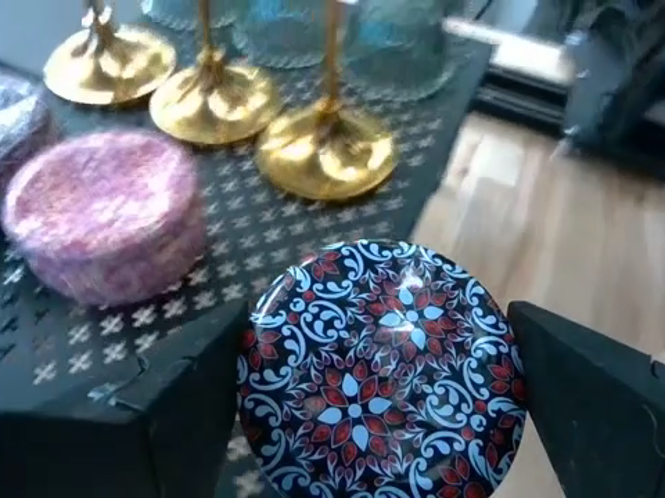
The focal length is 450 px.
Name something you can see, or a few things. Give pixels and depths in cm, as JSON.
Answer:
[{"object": "round candle stick holder", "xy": [381, 363], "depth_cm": 9.1}]

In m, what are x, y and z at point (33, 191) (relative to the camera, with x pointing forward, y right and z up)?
(0.136, -0.090, 0.017)

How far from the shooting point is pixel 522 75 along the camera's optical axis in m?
0.46

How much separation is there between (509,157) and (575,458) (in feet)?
1.22

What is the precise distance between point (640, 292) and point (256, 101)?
0.31 m

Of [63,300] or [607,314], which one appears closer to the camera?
[63,300]

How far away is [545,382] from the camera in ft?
0.29

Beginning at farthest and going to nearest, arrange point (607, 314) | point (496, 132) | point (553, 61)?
point (553, 61) → point (496, 132) → point (607, 314)

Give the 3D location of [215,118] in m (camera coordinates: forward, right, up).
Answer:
(0.209, -0.054, 0.061)

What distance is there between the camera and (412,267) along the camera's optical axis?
0.10 m

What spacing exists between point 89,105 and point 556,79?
1.419ft

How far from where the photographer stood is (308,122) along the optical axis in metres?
0.20

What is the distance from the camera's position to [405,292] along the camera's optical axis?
99mm

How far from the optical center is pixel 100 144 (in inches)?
5.84

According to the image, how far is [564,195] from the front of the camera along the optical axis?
38.4 centimetres

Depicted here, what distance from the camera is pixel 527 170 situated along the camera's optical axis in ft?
1.31

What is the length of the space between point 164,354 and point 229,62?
0.21 m
